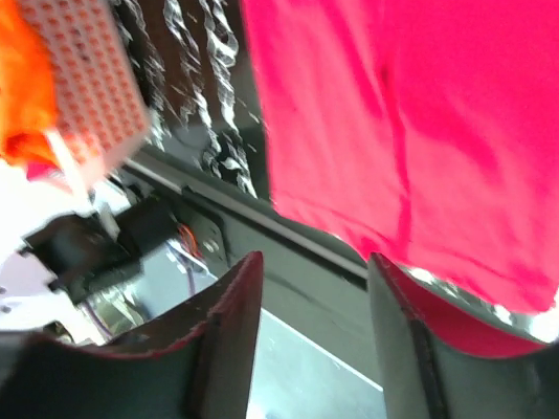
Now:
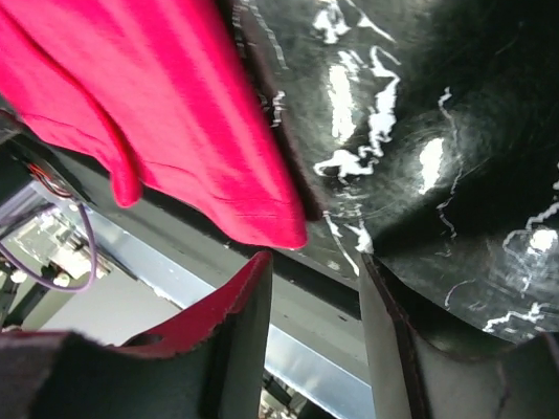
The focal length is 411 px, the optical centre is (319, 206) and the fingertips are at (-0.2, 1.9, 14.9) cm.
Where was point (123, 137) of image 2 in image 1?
[408, 227]
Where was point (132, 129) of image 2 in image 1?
[423, 221]
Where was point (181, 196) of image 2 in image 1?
[431, 271]
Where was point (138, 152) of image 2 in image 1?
[412, 238]
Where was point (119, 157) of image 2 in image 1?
[380, 239]
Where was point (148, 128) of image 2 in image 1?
[443, 223]
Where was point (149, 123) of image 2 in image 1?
[448, 219]
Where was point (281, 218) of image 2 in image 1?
[548, 293]
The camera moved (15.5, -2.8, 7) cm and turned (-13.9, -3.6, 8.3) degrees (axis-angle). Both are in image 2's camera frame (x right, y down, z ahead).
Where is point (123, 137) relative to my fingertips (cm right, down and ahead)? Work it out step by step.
In image 1: (408, 227)
Lens distortion: small
Without the rotation = (408, 227) rotated by (13.9, 3.6, -8.3) degrees = (432, 110)
Shift in x = 432 − 123 = 309 px
Pixels from centre = 432 − 319 = 113 px
Depth = (focal length × move right − pixels from centre × move ahead) / shift = (411 × 15.5 − 113 × 7) / 309 = (6370.5 − 791) / 309 = 5579.5 / 309 = 18.1 cm
Right of the camera = (x − centre x) × depth / focal length = (123 − 319) × 18.1 / 411 = -8.6 cm
Down from the camera = (y − centre y) × depth / focal length = (137 − 206) × 18.1 / 411 = -3.0 cm
From the fingertips = (right, down, depth) − fingertips = (-8.6, -3.0, 18.1) − (-0.2, 1.9, 14.9) = (-8.4, -4.9, 3.2) cm
Between the fingers? no
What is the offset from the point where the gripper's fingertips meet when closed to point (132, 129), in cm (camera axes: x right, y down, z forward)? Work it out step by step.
In image 1: (423, 221)
Lens distortion: small
Without the rotation = (423, 221) rotated by (13.9, 3.6, -8.3) degrees = (448, 102)
Shift in x = 448 − 132 = 316 px
Pixels from centre = 448 − 319 = 129 px
Depth = (focal length × move right − pixels from centre × move ahead) / shift = (411 × 15.5 − 129 × 7) / 316 = (6370.5 − 903) / 316 = 5467.5 / 316 = 17.3 cm
Right of the camera = (x − centre x) × depth / focal length = (132 − 319) × 17.3 / 411 = -7.9 cm
Down from the camera = (y − centre y) × depth / focal length = (129 − 206) × 17.3 / 411 = -3.2 cm
From the fingertips = (right, down, depth) − fingertips = (-7.9, -3.2, 17.3) − (-0.2, 1.9, 14.9) = (-7.7, -5.1, 2.4) cm
Between the fingers? no
